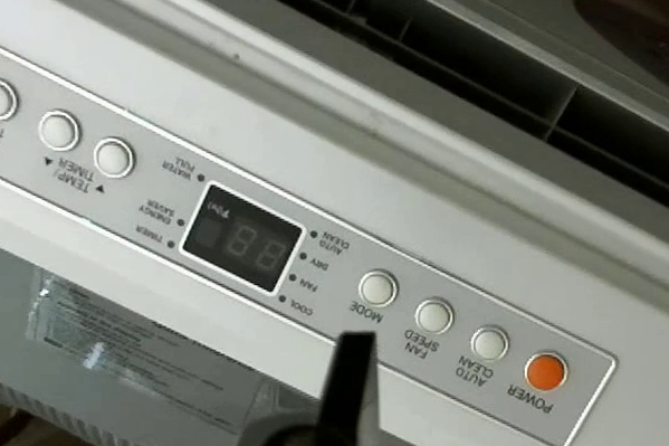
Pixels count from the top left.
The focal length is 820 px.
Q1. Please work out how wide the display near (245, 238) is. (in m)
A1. The display near (245, 238) is approximately 0.040 m in width.

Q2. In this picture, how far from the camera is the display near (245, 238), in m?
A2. From where the picture was taken, the display near (245, 238) is about 0.325 m away.

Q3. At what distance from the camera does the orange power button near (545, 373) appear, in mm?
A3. Measured from the camera, the orange power button near (545, 373) is 337 mm away.

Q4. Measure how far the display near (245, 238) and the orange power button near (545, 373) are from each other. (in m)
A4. The real-world distance between the display near (245, 238) and the orange power button near (545, 373) is approximately 0.133 m.

